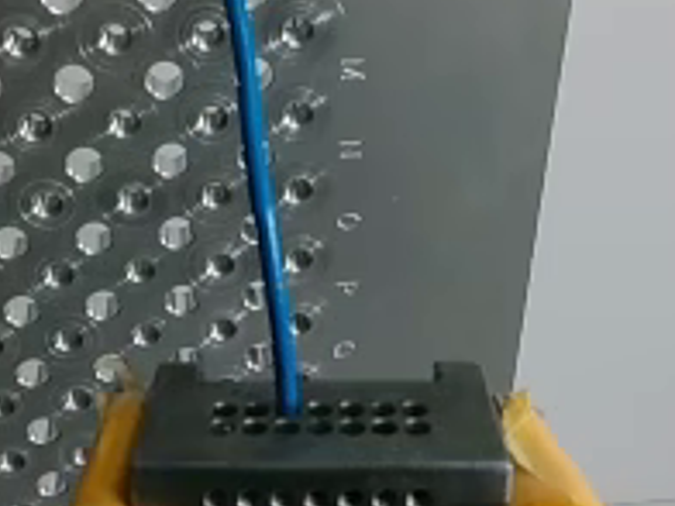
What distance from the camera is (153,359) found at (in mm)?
273

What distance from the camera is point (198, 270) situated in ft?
0.85

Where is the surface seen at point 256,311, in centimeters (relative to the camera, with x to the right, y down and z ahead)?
(-2.1, 1.5, 26.8)

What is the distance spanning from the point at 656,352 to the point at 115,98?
102.8 centimetres

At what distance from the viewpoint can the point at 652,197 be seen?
3.332 feet

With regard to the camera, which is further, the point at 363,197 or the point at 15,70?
the point at 363,197

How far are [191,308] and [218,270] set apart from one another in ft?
0.04

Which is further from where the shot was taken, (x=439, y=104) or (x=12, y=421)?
(x=12, y=421)

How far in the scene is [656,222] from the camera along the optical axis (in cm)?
103.7

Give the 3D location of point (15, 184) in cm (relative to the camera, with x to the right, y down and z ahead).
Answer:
(-7.5, -1.6, 24.0)

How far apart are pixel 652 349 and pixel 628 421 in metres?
0.11

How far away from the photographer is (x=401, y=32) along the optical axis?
0.770ft

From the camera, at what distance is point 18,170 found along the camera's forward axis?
0.24 m

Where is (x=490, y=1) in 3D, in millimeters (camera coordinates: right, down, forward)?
(34, -56, 234)

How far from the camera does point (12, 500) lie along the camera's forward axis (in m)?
0.29

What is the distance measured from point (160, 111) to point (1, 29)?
1.50 inches

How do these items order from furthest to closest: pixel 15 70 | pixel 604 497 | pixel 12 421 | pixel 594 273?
pixel 604 497, pixel 594 273, pixel 12 421, pixel 15 70

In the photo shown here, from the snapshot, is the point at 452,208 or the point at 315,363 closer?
the point at 452,208

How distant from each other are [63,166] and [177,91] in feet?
0.11

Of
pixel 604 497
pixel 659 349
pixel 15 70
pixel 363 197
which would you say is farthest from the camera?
pixel 604 497

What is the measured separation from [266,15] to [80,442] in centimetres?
13.0

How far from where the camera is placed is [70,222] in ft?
0.81

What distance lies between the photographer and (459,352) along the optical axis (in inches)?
11.27
